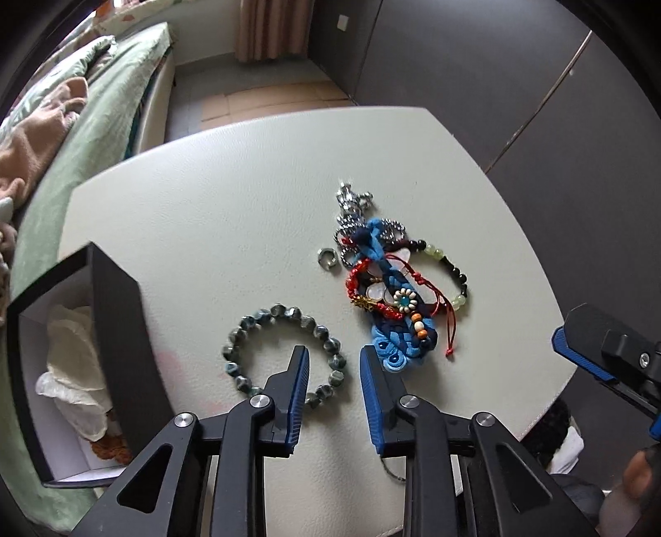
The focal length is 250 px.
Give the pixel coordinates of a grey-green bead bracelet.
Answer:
[285, 355]

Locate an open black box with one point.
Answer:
[112,331]

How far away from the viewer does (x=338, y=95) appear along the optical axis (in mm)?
959

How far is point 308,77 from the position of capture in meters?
1.004

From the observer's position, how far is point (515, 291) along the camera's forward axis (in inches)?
7.05

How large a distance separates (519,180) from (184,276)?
0.662 m

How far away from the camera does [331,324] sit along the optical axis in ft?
0.490

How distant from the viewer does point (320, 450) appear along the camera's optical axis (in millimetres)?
121

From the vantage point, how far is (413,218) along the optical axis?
187 millimetres

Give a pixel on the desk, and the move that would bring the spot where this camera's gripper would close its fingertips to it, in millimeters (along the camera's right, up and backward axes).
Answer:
[231,198], offset (-73, 99, -37)

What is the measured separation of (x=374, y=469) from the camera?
0.394 feet

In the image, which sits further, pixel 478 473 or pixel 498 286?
pixel 498 286

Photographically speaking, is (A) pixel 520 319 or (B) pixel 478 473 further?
(A) pixel 520 319

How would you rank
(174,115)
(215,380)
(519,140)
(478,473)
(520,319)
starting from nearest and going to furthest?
(478,473), (215,380), (520,319), (519,140), (174,115)

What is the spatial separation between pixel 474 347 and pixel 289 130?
23.9 centimetres

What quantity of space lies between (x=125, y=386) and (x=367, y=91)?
1164 millimetres

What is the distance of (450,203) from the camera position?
20.0cm

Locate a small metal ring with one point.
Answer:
(329, 258)

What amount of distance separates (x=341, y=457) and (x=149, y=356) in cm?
12.5

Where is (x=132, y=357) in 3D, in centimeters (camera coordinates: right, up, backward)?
(-10.0, -3.5, -9.5)

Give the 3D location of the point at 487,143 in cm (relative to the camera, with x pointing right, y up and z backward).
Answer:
(39.3, 36.7, -48.4)
